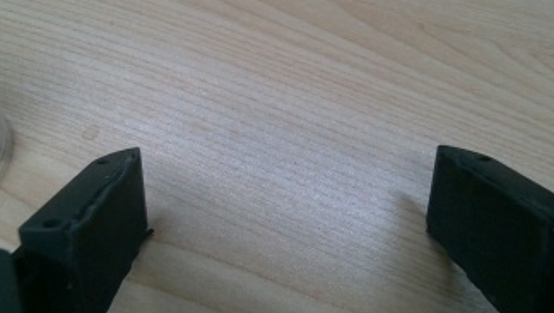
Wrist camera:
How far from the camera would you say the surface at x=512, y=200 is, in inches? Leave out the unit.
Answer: 2.6
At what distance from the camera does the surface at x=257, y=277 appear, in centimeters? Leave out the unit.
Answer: 9.6
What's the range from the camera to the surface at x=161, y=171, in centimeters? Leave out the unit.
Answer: 10.8
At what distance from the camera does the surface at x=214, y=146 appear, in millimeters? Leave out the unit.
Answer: 113
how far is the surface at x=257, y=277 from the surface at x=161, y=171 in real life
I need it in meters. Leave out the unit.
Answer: 0.041
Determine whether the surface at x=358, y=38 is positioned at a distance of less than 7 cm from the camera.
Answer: No.
